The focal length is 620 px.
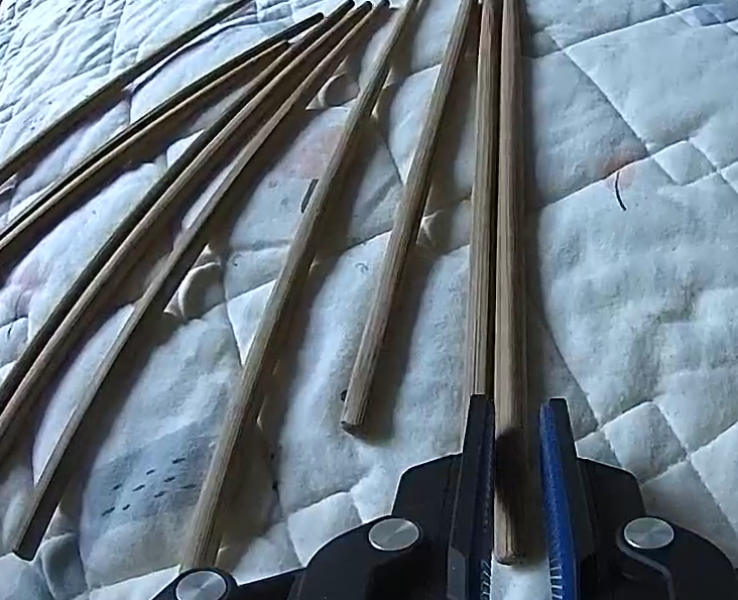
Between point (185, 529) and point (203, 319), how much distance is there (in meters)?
0.059

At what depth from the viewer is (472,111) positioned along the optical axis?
7.76 inches

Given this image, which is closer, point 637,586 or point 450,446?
point 637,586

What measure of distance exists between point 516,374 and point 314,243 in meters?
0.070

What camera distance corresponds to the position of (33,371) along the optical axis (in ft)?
0.549

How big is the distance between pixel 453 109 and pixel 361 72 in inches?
1.74

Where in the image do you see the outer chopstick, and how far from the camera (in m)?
(509, 231), 0.160 m

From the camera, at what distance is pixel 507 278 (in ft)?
0.500

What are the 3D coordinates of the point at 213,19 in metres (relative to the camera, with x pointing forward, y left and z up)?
(0.262, 0.077, 0.126)

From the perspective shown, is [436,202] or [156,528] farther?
[436,202]

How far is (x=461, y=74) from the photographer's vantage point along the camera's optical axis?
210 millimetres

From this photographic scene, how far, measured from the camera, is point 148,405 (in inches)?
6.17

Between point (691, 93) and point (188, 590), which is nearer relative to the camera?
point (188, 590)

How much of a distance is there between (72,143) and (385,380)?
180 millimetres

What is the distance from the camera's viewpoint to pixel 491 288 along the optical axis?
0.511 ft

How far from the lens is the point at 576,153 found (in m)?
0.179

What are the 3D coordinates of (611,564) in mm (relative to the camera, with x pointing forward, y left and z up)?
(70, -29, -34)

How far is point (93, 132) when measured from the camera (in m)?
0.239
